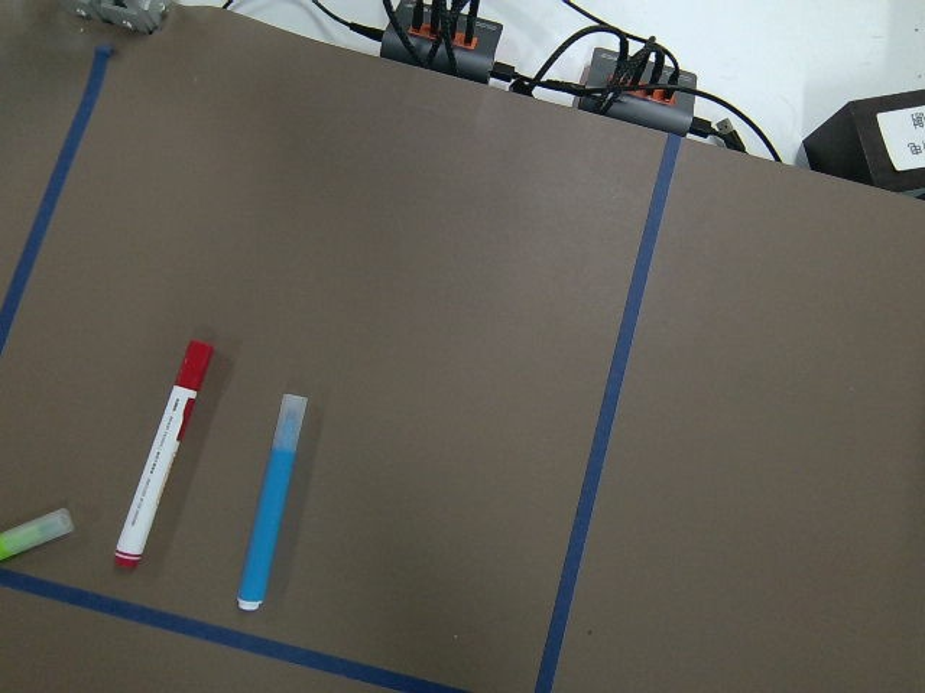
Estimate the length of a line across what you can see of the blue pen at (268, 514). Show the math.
True size ≈ 13.2 cm
Endpoints: (248, 609), (295, 396)
Size in the image = √((295 - 248)² + (609 - 396)²) = 218 px
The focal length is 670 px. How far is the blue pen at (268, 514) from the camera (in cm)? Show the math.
Distance = focal length × true size / size in the image = 670 × 13.2 / 218 = 40.6 cm
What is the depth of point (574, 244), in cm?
46.3
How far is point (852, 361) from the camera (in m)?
0.460
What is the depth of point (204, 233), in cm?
45.1
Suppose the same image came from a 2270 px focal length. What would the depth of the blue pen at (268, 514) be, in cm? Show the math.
Distance = focal length × true size / size in the image = 2270 × 13.2 / 218 = 137.4 cm
